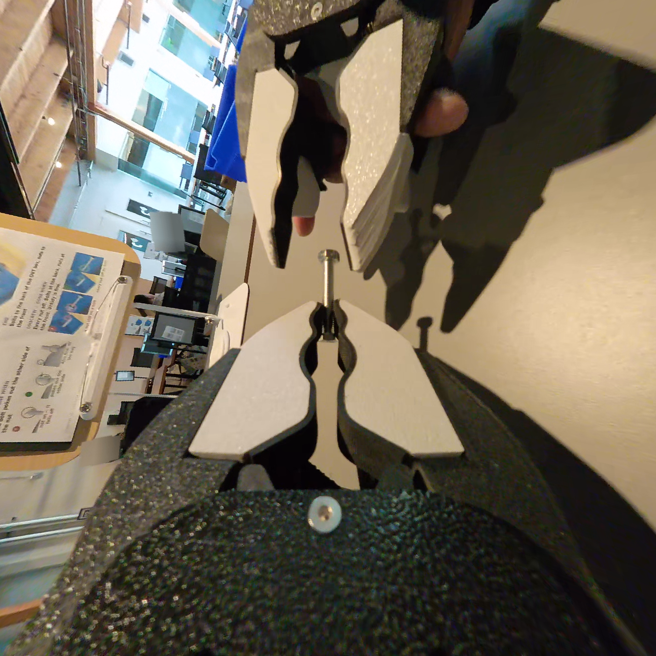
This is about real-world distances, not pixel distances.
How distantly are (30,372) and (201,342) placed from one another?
3887 millimetres

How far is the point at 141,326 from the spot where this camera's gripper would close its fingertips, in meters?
4.870

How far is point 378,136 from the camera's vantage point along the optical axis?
0.108 meters

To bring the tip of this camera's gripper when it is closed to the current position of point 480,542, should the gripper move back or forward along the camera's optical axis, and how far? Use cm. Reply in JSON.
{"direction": "back", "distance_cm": 9.7}

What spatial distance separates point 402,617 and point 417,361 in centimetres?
6.4

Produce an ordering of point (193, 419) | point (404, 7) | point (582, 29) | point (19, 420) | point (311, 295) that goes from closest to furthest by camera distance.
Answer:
1. point (193, 419)
2. point (404, 7)
3. point (582, 29)
4. point (311, 295)
5. point (19, 420)

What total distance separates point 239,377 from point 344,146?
0.515ft

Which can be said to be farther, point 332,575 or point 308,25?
point 308,25

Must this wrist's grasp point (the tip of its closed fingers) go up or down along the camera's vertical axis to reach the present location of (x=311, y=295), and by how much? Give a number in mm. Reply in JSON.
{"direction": "up", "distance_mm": 24}

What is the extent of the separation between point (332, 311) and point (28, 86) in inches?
299.57

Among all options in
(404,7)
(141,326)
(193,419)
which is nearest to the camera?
(193,419)

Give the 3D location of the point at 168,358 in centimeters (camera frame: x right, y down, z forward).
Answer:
(-212.4, 40.4, 367.5)

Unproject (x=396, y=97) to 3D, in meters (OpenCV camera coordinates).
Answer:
(0.026, -0.087, 0.104)

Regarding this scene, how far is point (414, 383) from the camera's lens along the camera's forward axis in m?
0.083

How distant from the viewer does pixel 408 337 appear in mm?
177

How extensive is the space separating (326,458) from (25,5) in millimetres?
7154

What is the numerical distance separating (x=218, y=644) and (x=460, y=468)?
52mm

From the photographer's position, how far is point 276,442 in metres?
0.066

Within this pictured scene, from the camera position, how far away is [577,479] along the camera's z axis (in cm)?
10.3

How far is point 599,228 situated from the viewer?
0.372 ft

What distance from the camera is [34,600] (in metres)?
4.197

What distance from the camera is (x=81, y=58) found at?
15.588 ft

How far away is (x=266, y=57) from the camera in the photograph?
13.1cm

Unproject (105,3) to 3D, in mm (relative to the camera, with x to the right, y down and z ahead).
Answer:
(-3753, -5475, 4640)

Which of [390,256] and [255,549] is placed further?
[390,256]

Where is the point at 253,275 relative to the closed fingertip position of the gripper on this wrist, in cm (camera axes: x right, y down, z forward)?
(-12.1, -7.5, 29.9)

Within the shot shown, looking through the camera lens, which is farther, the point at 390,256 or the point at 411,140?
the point at 390,256
